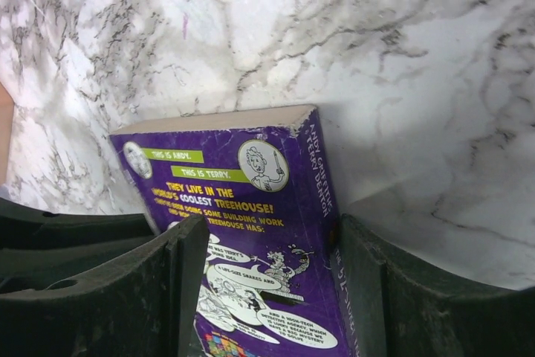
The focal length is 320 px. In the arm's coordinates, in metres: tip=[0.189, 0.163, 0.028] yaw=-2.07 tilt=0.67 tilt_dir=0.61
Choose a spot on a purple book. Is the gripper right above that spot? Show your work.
Purple book: at (229, 166)
Going straight down, the gripper lands at: (272, 221)
Gap right in the image ≈ -0.015 m
Gap up in the image ≈ 0.027 m
Image right, in the arm's axes = (cos(yaw), sin(yaw)) = (cos(-2.07), sin(-2.07)) = (-0.479, -0.878)
Image up, in the arm's axes = (-sin(yaw), cos(yaw)) = (0.878, -0.479)
Move = gap right × image right + gap up × image up = -0.015 × (-0.479, -0.878) + 0.027 × (0.878, -0.479) = (0.031, 0.000) m
Target = tip + move = (0.189, 0.163) + (0.031, 0.000) = (0.220, 0.163) m
Distance to move = √(0.031² + 0.000²) = 0.031 m
Lined up (within 0.02 m)? 0.031 ≥ 0.02, so no
